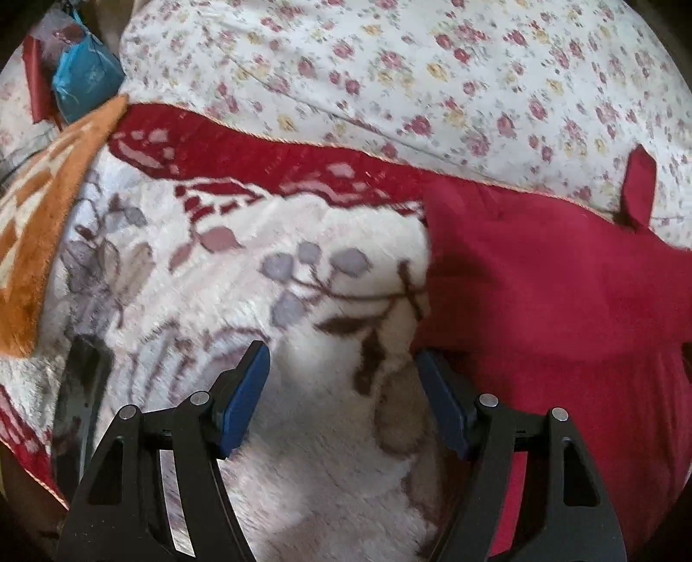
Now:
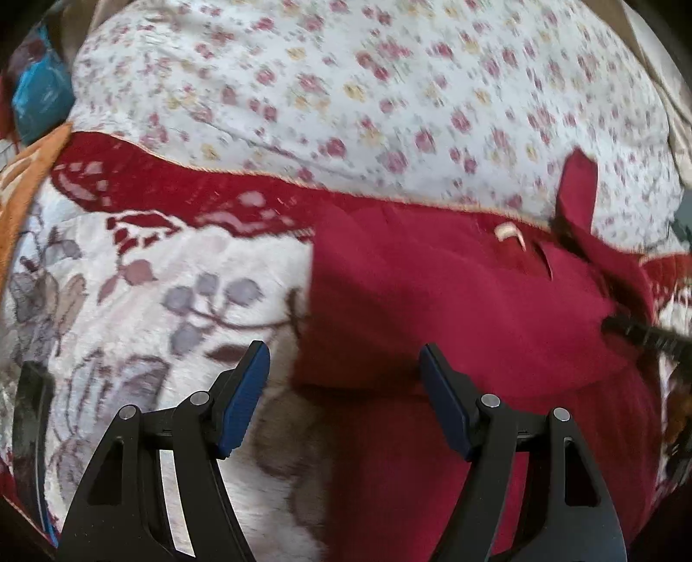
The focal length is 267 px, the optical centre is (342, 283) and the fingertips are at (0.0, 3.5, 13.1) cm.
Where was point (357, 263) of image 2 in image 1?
[466, 237]
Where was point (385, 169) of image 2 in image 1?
[469, 151]
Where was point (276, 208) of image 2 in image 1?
[366, 180]
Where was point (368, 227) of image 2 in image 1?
[469, 204]
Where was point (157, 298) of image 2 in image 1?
[251, 266]
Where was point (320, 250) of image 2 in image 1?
[435, 222]
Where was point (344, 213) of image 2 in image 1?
[452, 188]
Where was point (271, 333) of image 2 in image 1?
[386, 305]
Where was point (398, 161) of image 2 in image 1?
[481, 144]
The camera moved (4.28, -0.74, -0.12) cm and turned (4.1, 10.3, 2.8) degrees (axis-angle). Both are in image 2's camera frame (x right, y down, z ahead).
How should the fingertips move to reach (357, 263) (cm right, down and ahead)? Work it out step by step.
Match in image 1: (466, 237)
Lens distortion: too large to triangulate
Depth ≈ 17.1 cm
Right of the camera = (x - centre x) · depth / focal length = (357 - 342) · 17.1 / 267 = 1.0 cm
Down from the camera = (y - centre y) · depth / focal length = (263 - 283) · 17.1 / 267 = -1.3 cm
From the fingertips = (right, down, depth) - fingertips = (1.0, -1.3, 17.1) - (0.0, 3.5, 13.1) = (1.0, -4.8, 4.0) cm
Between the fingers? no
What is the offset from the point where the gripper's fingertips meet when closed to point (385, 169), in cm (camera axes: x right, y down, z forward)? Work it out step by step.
Match in image 1: (469, 151)
Lens distortion: too large to triangulate
Depth ≈ 30.8 cm
Right of the camera ≈ 5.3 cm
Down from the camera ≈ -14.2 cm
From the fingertips = (right, down, depth) - fingertips = (5.3, -14.2, 30.8) - (0.0, 3.5, 13.1) = (5.3, -17.7, 17.7) cm
Between the fingers? no
